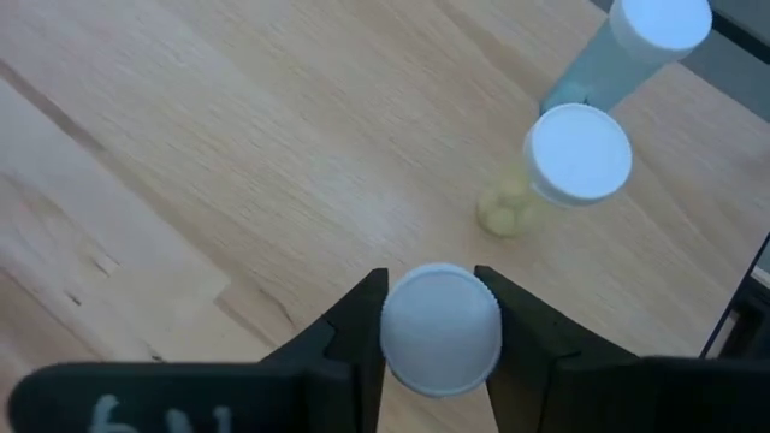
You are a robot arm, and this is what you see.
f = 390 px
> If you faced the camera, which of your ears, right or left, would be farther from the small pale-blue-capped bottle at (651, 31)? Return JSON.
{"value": "right"}
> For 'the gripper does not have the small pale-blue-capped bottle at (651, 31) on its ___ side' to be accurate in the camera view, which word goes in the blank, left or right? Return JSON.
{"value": "left"}
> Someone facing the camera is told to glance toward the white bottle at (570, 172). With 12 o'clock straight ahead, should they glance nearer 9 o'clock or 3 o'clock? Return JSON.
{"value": "9 o'clock"}
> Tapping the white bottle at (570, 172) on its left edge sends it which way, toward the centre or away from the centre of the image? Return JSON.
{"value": "away from the centre"}
